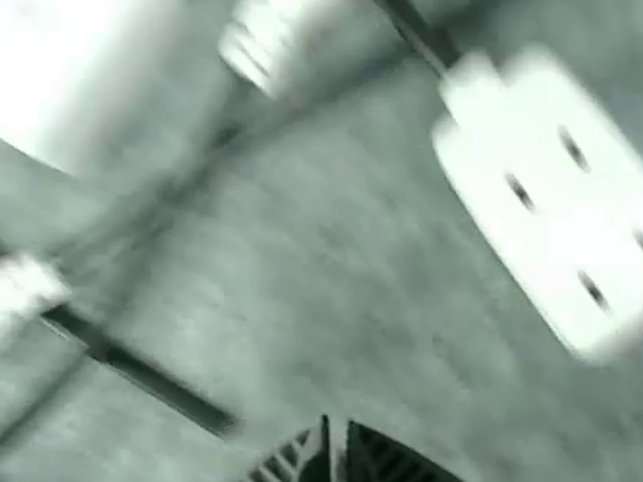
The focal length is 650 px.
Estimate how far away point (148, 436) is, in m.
0.16
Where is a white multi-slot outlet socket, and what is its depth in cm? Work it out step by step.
Position in the image: (569, 203)
Edge pixels: (489, 243), (628, 142)
Apparent size = sqrt((628 - 489)^2 + (243 - 142)^2) = 172 px
Real size ≈ 3.0 cm
Depth = focal length * real size / apparent size = 650 * 3.0 / 172 = 11.3 cm
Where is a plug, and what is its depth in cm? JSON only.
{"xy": [276, 34], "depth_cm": 13.5}
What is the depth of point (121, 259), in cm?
15.6
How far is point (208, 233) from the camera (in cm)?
15.2
